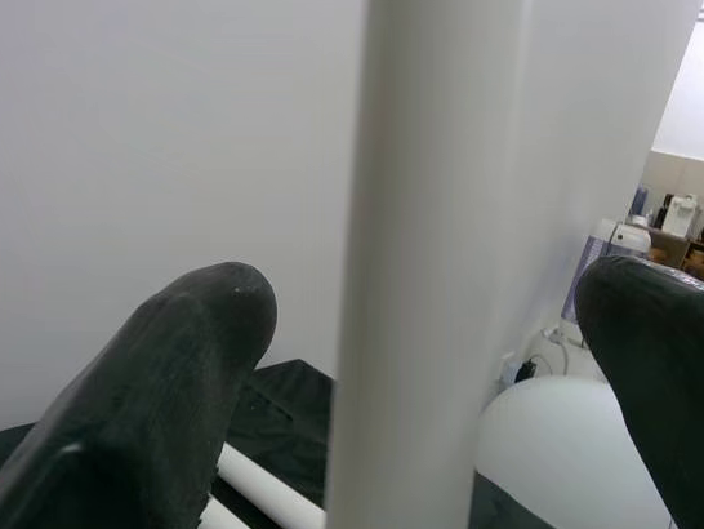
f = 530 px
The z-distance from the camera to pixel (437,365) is 0.086 m.
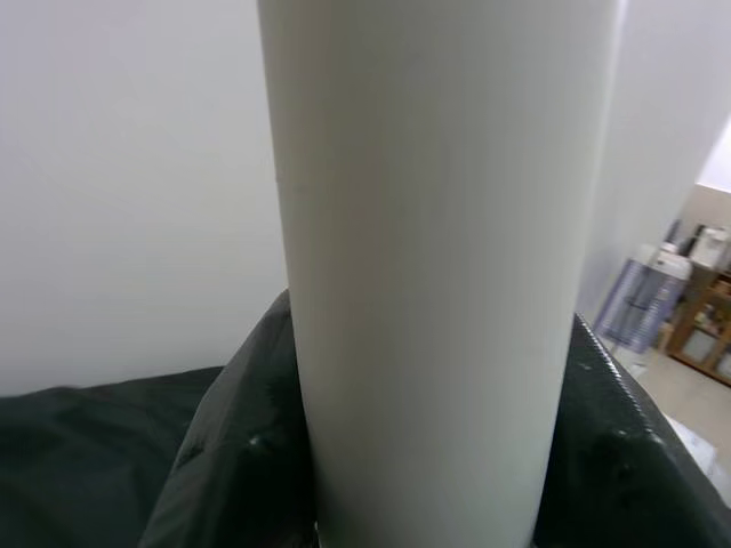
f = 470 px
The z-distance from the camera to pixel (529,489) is 0.060 m.
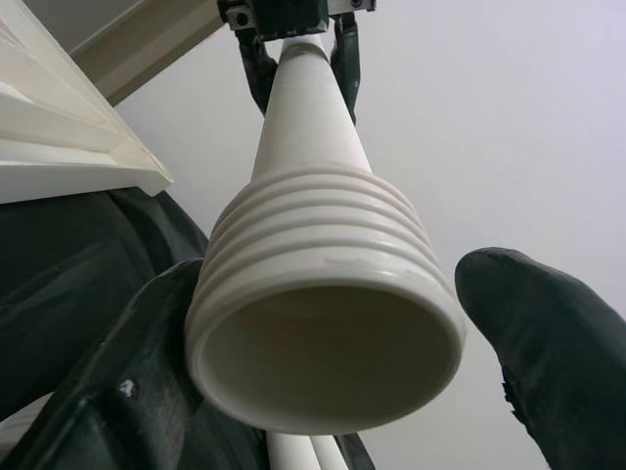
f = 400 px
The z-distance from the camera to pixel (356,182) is 0.068 m.
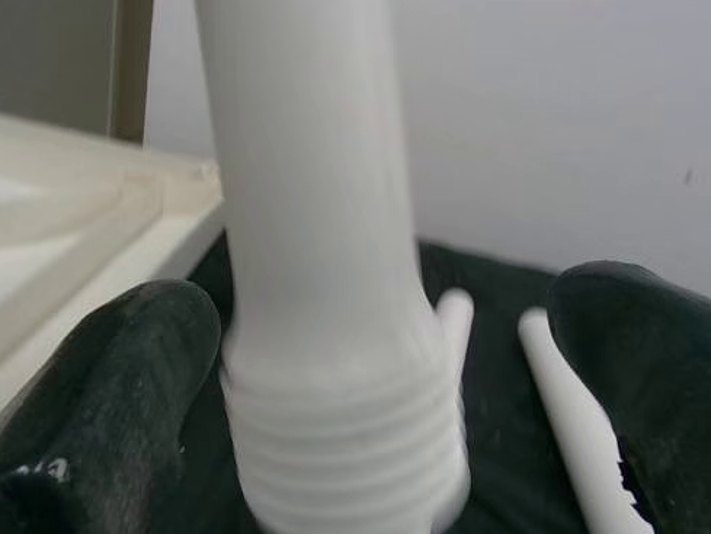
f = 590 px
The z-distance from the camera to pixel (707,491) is 0.068 m.
